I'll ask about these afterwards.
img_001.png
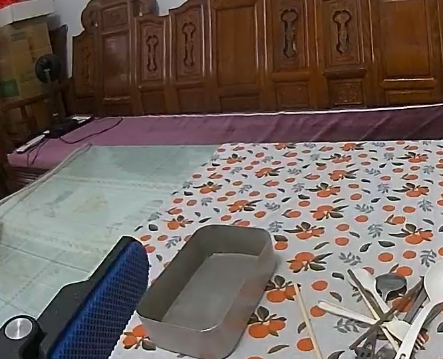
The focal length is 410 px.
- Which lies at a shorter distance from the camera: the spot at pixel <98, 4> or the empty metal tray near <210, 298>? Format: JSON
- {"result": "empty metal tray near <210, 298>"}
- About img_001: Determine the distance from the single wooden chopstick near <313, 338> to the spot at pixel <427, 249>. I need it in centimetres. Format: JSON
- {"result_cm": 22.2}
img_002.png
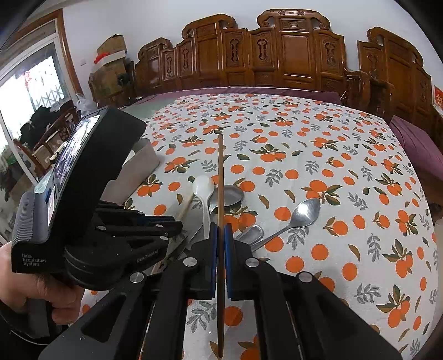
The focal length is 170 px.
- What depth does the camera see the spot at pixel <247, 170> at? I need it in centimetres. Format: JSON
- {"result_cm": 26.7}
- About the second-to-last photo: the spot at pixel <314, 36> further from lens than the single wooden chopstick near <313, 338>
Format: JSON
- {"result": true}
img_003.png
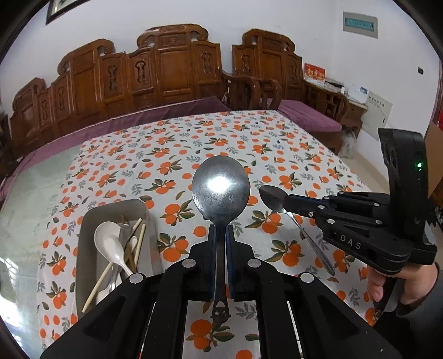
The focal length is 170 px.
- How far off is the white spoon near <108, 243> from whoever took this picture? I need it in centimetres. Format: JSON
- {"result_cm": 20.6}
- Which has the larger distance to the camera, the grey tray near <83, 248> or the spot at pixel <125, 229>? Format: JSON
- {"result": "spot at pixel <125, 229>"}
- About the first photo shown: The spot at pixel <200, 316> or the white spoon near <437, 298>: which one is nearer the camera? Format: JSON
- {"result": "white spoon near <437, 298>"}
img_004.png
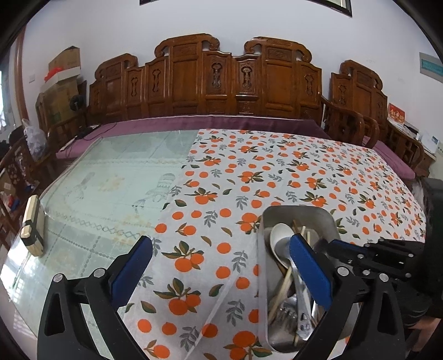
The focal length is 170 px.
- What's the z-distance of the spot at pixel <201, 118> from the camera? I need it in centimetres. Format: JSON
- {"result_cm": 107.4}
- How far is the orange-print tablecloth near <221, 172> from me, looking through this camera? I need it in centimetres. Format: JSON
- {"result_cm": 41.4}
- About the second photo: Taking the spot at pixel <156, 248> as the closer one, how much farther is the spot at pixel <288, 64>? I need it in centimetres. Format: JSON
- {"result_cm": 75.8}
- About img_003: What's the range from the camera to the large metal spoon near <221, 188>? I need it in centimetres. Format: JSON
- {"result_cm": 13.0}
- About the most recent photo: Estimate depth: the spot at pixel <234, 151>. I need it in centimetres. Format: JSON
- {"result_cm": 49.4}
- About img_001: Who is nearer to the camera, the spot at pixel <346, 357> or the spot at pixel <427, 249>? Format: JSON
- {"result": "spot at pixel <346, 357>"}
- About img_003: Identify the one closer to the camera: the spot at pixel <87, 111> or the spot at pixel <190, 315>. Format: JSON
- {"result": "spot at pixel <190, 315>"}
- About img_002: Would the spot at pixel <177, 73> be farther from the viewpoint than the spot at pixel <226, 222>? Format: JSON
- {"result": true}
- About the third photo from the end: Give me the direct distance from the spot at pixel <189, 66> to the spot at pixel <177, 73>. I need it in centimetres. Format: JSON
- {"result_cm": 15.5}
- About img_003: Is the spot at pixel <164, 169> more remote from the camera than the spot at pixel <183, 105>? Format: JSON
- {"result": false}
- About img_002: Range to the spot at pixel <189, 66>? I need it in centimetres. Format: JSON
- {"result_cm": 123.8}
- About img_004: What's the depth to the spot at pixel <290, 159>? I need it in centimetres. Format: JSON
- {"result_cm": 46.5}
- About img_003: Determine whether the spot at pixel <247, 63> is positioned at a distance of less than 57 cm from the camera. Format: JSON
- {"result": false}
